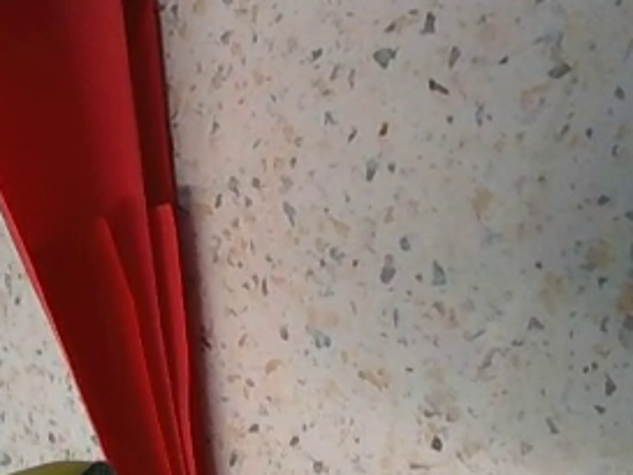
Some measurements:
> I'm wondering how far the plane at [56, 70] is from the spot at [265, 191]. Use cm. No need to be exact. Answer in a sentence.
In the real scene, the spot at [265, 191] and the plane at [56, 70] are separated by 6 centimeters, point to point.
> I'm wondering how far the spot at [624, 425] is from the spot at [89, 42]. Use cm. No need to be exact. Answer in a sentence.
In the real scene, the spot at [89, 42] and the spot at [624, 425] are separated by 12 centimeters, point to point.
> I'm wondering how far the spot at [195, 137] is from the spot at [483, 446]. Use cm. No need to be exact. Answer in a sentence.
In the real scene, the spot at [483, 446] and the spot at [195, 137] are separated by 8 centimeters, point to point.
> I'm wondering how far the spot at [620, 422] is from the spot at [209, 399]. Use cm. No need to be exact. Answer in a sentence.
In the real scene, the spot at [209, 399] and the spot at [620, 422] are separated by 8 centimeters, point to point.
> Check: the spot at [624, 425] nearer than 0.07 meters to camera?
Nope
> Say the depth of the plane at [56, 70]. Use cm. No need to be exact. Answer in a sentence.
The plane at [56, 70] lies at roughly 19 centimeters from the camera.
